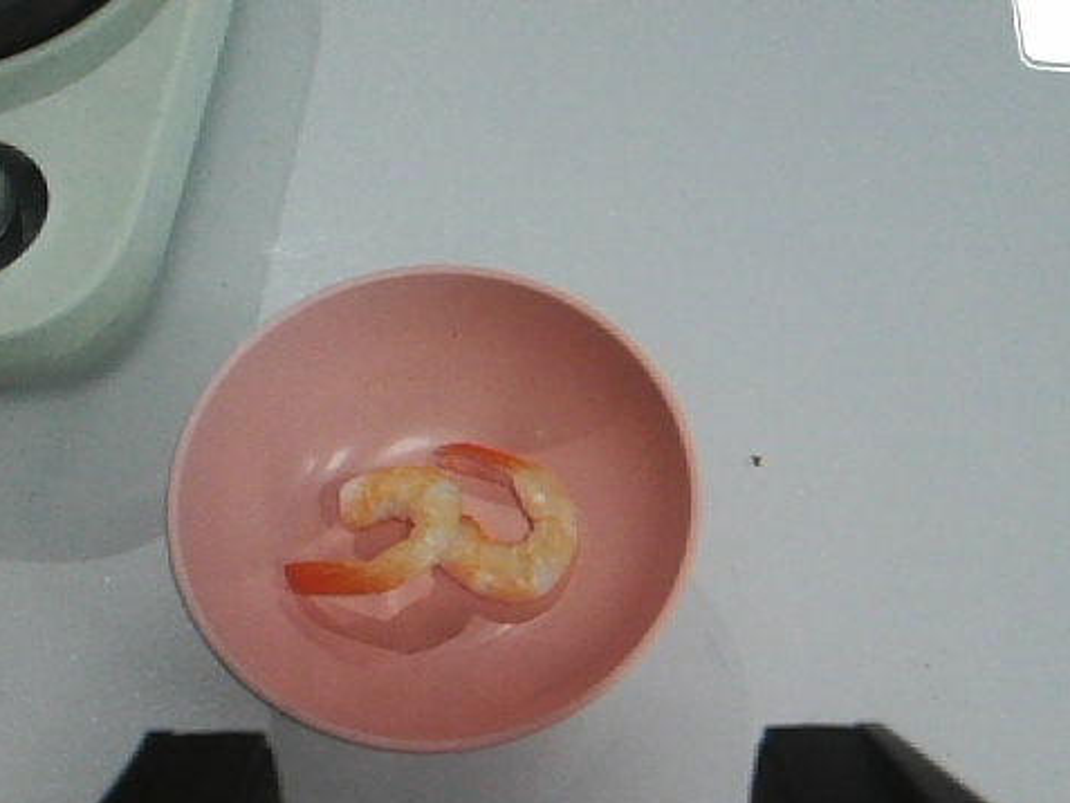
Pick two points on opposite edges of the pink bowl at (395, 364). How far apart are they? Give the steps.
Real size ≈ 13.2 cm
Edge pixels: (169, 509), (694, 509)
Apparent size = 694 - 169 = 525 px
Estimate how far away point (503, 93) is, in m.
0.411
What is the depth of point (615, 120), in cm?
40.6
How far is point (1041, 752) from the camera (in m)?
0.313
